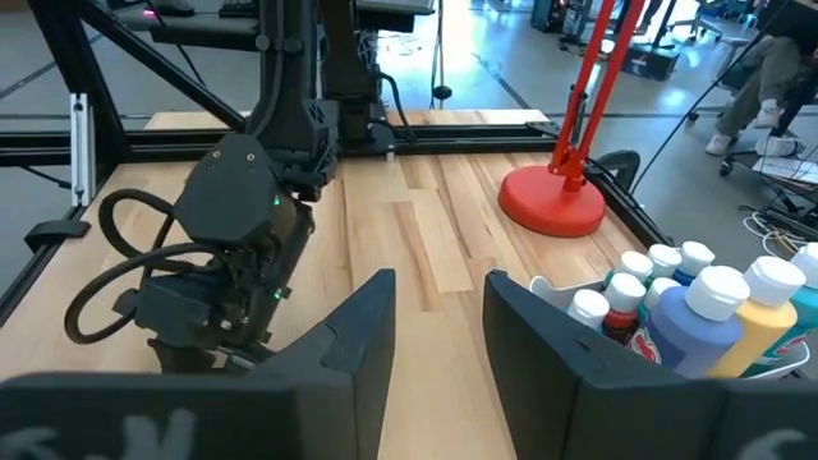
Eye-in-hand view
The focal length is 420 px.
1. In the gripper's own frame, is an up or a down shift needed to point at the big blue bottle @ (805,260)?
down
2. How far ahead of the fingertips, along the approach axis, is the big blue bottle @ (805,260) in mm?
170 millimetres
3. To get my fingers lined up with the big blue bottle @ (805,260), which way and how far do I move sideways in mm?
271 millimetres to the right
